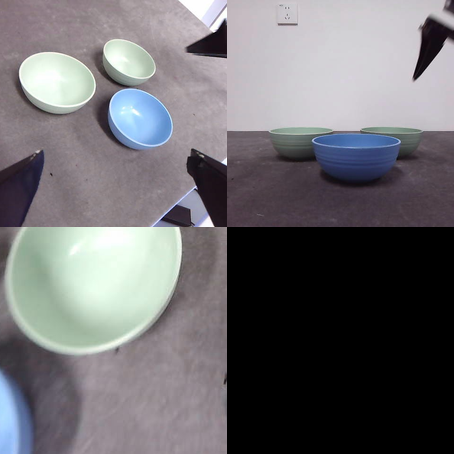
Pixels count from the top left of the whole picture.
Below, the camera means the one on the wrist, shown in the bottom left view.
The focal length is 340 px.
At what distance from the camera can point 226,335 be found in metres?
0.259

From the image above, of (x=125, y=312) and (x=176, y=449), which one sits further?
(x=125, y=312)

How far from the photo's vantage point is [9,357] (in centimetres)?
31.8

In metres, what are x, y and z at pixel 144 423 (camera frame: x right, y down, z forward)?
(0.023, 0.063, 0.266)

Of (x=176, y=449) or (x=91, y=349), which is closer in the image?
(x=91, y=349)

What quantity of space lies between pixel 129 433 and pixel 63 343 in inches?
3.42

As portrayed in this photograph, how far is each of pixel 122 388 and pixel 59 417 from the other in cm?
6.0

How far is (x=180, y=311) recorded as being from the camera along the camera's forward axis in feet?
0.899

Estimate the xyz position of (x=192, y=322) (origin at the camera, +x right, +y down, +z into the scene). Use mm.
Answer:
(61, -14, 269)

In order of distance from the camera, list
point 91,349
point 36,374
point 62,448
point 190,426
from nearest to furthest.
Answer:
point 91,349 → point 190,426 → point 62,448 → point 36,374

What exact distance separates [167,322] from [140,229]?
79 millimetres

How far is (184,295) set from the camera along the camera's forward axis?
0.276 meters

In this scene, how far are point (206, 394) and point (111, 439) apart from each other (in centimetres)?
8.0

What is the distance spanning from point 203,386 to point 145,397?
0.044 meters

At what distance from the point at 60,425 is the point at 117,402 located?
0.053 metres

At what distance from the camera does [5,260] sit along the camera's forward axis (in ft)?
1.123

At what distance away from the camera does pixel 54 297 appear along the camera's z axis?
1.013 feet

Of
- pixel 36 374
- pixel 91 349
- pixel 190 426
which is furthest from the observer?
pixel 36 374

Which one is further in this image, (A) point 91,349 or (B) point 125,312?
(B) point 125,312

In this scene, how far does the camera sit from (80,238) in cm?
30.5

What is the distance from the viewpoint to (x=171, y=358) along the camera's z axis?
0.269 metres

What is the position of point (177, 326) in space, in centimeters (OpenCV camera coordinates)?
(5.1, -1.2, 27.3)

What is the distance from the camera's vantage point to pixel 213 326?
0.263 metres
